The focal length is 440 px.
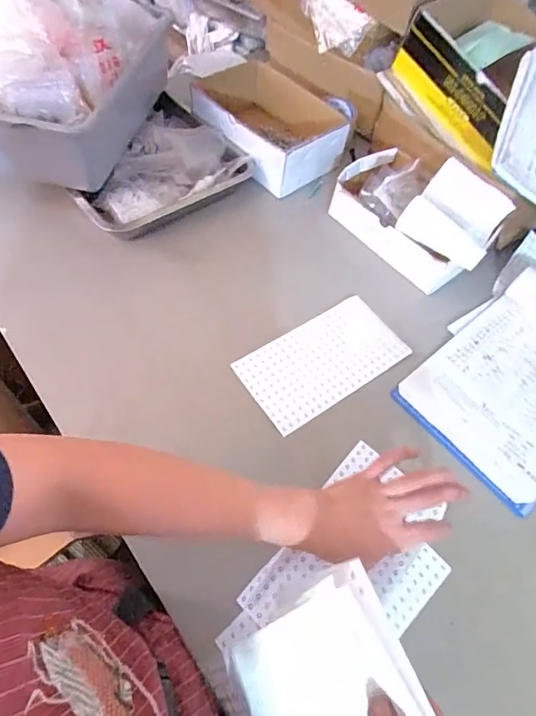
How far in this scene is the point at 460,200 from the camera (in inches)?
26.42

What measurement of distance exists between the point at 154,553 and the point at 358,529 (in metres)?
0.22

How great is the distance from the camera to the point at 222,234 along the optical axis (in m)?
0.77

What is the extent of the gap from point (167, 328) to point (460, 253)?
49.7 cm

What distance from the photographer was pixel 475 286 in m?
0.71

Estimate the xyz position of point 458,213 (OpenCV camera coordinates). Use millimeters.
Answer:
(297, -225, 681)

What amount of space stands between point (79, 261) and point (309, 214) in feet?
1.32

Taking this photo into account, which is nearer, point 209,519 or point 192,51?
point 209,519

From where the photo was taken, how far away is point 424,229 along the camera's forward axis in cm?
64.2

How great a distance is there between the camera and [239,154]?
753mm

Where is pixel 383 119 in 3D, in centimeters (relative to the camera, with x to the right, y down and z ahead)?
(21.5, -44.5, 81.6)

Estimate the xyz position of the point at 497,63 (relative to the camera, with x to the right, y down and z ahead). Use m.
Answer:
(0.389, -0.500, 0.742)

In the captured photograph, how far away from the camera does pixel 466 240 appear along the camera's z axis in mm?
618

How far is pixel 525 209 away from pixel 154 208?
0.59m

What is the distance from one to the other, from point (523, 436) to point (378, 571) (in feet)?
0.88

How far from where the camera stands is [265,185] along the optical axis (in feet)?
2.54

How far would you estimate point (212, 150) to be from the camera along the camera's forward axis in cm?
78.0

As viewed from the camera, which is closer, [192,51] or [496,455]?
[496,455]

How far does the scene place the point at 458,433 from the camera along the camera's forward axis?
1.870 ft

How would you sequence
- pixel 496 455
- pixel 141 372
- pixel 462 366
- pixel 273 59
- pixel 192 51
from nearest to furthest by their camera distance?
pixel 496 455, pixel 462 366, pixel 141 372, pixel 273 59, pixel 192 51

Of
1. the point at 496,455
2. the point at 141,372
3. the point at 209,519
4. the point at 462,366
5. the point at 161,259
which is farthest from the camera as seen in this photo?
the point at 141,372

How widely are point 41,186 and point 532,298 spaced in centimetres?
78.7

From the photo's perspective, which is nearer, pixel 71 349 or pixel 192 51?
pixel 71 349
